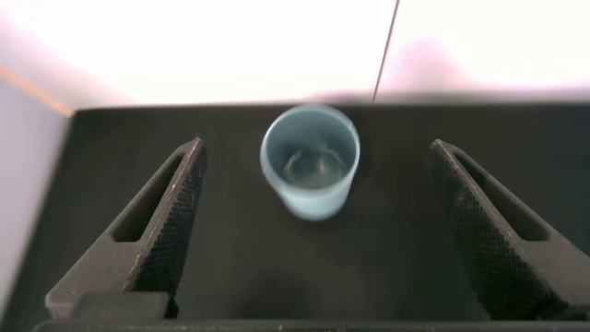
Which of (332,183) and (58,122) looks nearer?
(332,183)

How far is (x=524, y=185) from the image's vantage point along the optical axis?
283 millimetres

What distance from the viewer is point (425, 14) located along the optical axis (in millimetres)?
237

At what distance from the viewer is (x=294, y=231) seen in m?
0.300

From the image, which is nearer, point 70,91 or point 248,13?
point 248,13

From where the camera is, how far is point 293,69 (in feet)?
1.006

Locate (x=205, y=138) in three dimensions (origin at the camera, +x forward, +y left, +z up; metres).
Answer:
(0.355, 0.100, 0.031)

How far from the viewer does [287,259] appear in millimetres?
291

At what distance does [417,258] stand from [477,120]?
161mm

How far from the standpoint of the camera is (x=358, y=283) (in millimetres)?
274

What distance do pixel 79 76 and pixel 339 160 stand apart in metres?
0.310

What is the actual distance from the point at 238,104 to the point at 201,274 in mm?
197

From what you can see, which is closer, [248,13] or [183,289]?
[248,13]

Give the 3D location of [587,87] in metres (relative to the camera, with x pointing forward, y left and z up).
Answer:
(0.305, -0.308, 0.080)

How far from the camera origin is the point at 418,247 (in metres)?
0.276

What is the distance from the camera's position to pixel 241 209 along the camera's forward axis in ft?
1.036

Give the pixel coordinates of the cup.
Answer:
[309, 193]

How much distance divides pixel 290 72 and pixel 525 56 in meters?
0.220
